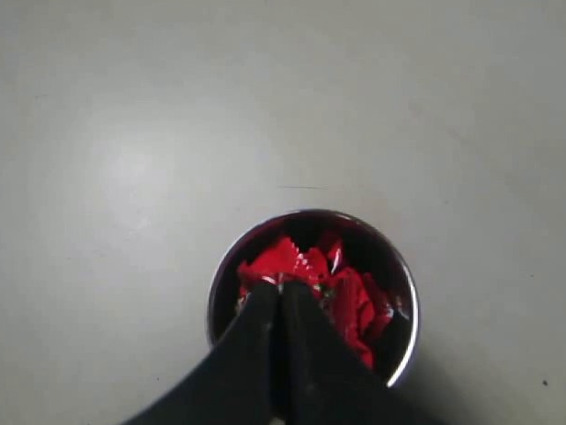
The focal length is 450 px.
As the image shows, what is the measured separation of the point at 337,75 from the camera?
0.30 metres

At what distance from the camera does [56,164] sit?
285mm

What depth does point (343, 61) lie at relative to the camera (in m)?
0.31

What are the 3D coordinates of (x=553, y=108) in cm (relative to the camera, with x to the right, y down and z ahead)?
(16.2, -6.3, 27.2)

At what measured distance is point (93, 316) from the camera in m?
0.23

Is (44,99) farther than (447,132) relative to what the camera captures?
Yes

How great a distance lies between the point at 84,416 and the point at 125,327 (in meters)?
0.04

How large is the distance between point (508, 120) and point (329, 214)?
172mm

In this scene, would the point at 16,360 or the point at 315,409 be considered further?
the point at 16,360

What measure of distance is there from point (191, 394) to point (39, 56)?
0.35 m

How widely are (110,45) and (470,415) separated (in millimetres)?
330

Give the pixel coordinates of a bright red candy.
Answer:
(286, 258)

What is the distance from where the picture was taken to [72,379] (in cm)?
21.8

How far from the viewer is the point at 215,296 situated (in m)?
0.15

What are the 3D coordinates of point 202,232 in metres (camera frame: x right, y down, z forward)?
(-0.045, 0.011, 0.251)

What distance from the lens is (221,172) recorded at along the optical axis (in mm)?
270

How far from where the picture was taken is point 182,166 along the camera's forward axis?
0.902 feet

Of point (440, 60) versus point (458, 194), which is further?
point (440, 60)
